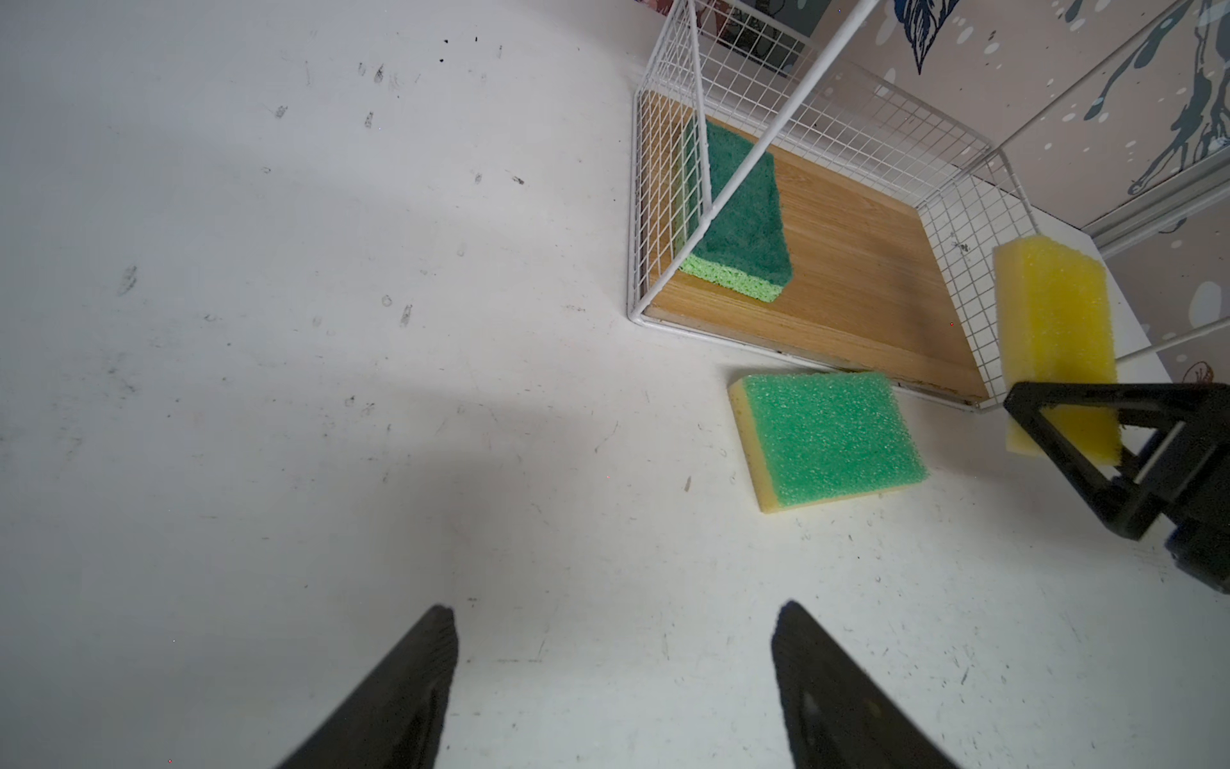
The width of the green sponge near (822, 428) is 6.8 cm.
The scene depth at the green sponge near (822, 428) is 24.8 cm.
The direct distance between the green sponge near (822, 428) and the yellow sponge near (1052, 305) works out to 14.2 cm.
